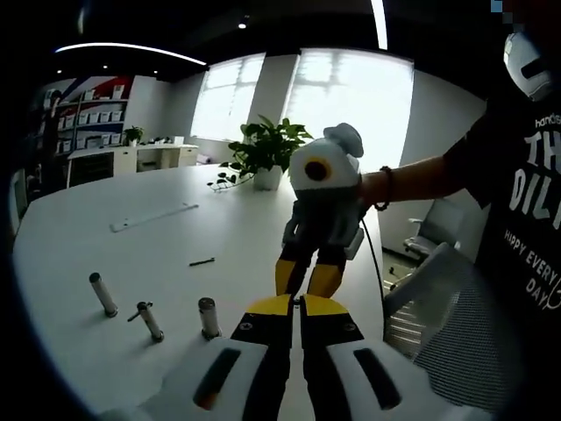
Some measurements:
Query: Which has the larger distance to the camera, the surface at (268, 86) or the surface at (167, 97)?
Result: the surface at (167, 97)
Query: In this picture, how far from the camera is the surface at (155, 306)?
Result: about 19 centimeters
Query: Can you tell me which is farther away, the surface at (237, 127) or the surface at (301, 346)?
Result: the surface at (237, 127)
Query: For this image, determine the depth of the surface at (380, 150).
Result: about 219 centimeters
Query: How far does the surface at (198, 114) lie from the point of view of this shot?
Result: about 348 centimeters
Query: Measure how far the surface at (155, 306) and the surface at (198, 114) are from each other.
Result: about 456 centimeters
Query: Work out how far the surface at (237, 127) is from the surface at (268, 86).
Result: about 100 centimeters
